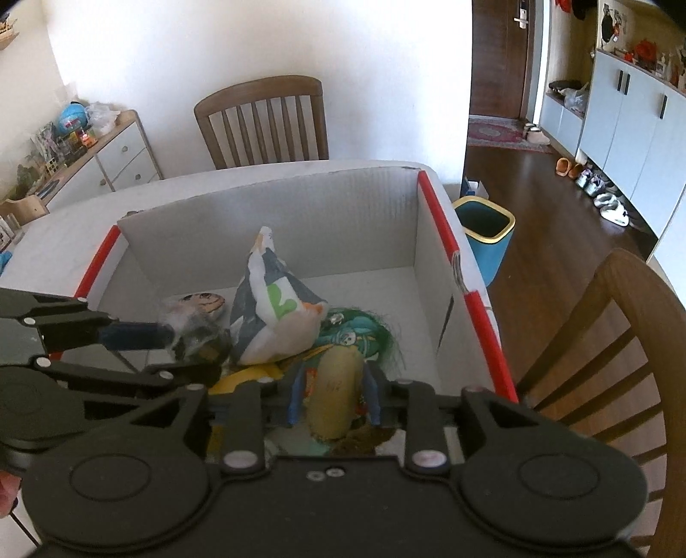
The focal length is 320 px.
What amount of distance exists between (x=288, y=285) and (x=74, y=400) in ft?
0.466

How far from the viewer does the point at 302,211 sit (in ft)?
0.838

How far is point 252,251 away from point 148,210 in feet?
0.349

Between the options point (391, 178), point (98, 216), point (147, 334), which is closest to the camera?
point (147, 334)

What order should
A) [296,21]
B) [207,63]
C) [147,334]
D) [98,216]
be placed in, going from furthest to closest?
[207,63]
[296,21]
[98,216]
[147,334]

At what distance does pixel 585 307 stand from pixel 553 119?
2.508 metres

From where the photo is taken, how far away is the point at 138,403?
10.2cm

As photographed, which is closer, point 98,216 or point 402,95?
point 98,216

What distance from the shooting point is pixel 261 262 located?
0.235 m

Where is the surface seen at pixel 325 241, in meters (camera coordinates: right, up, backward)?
(-0.010, 0.045, -0.280)

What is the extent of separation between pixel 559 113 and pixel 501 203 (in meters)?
1.246

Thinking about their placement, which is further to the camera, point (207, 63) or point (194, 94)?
point (194, 94)

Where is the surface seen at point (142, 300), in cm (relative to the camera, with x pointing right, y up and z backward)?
(-19.5, -0.8, -27.9)

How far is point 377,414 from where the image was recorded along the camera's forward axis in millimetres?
97

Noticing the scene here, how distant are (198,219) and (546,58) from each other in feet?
9.578

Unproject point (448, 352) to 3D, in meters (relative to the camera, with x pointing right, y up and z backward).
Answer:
(0.075, -0.040, -0.203)

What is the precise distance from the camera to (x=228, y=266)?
0.295m

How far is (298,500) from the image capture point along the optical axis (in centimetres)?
4.6

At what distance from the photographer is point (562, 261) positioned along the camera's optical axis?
125.1cm

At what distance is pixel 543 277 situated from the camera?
1206mm

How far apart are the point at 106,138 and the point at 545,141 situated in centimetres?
286.6

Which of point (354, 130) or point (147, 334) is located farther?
point (354, 130)

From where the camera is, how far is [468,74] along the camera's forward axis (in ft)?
2.797
